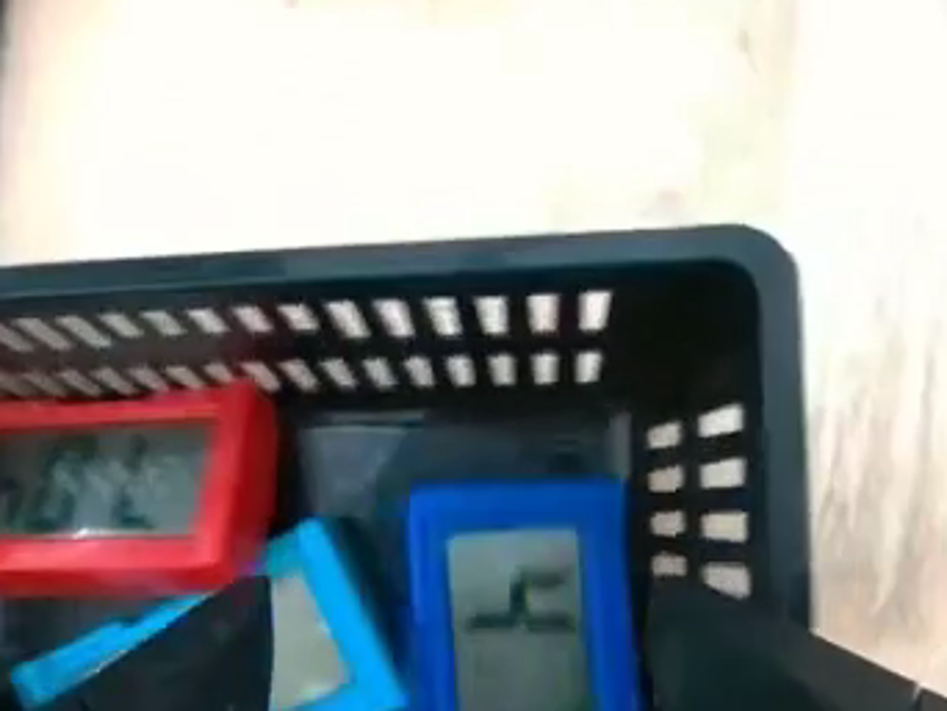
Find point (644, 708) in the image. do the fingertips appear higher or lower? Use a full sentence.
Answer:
In the image, the fingertips appear higher than point (644, 708).
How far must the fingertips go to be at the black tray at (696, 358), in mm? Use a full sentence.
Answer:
The distance from the fingertips to the black tray at (696, 358) is 45 millimetres.
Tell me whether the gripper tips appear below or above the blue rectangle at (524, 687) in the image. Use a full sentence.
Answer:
In the image, the gripper tips are above the blue rectangle at (524, 687).
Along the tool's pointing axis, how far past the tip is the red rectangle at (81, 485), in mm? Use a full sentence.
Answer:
Measured along the approach axis, the fingertips are short of the red rectangle at (81, 485) by 39 millimetres.
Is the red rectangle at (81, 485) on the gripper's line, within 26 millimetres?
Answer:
no
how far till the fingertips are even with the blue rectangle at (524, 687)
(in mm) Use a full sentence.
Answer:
The gripper's remaining advance to be level with the blue rectangle at (524, 687) is 20 millimetres.
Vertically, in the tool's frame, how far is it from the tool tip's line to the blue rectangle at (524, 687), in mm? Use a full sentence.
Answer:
Aligning the fingers with the blue rectangle at (524, 687), as seen in the wrist camera, takes a vertical move of 26 millimetres down.
